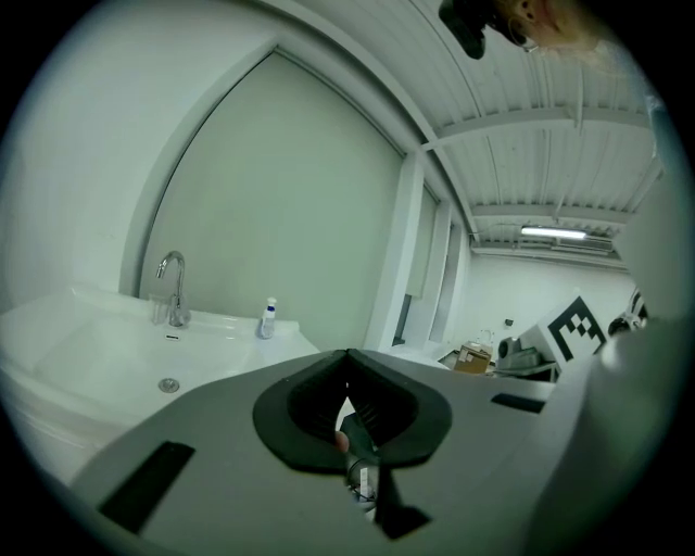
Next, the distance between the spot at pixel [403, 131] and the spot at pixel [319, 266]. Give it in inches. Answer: 56.6 inches.
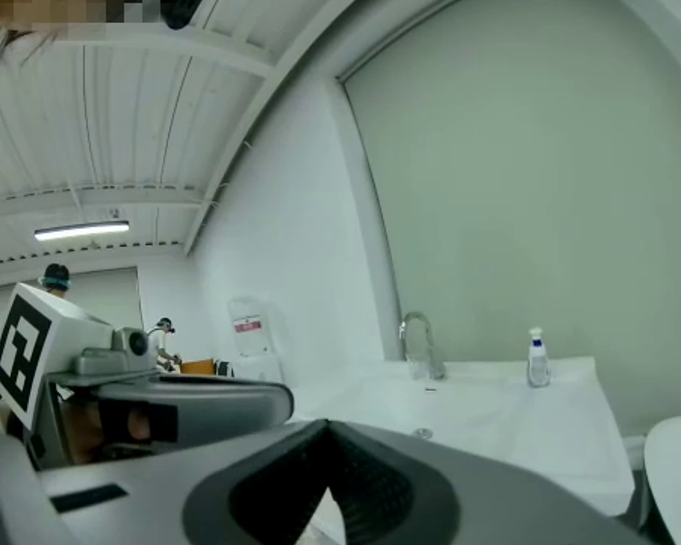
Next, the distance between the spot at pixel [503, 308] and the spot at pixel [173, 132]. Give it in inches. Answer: 99.7 inches.
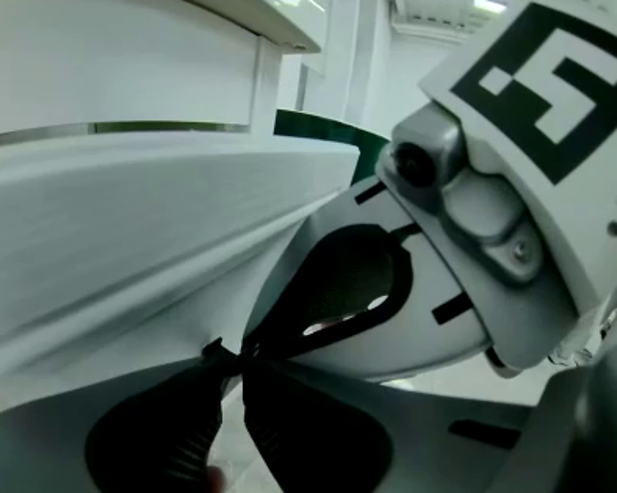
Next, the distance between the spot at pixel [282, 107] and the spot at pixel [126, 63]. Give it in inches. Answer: 44.1 inches.
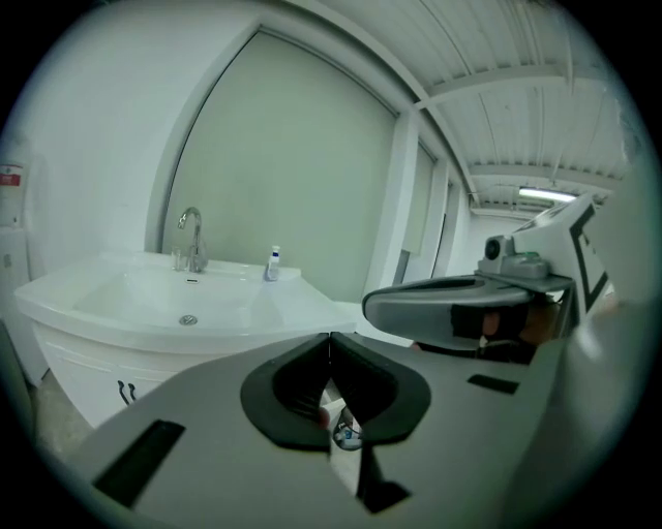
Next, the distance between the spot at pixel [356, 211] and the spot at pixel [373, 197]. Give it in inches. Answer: 9.2 inches.
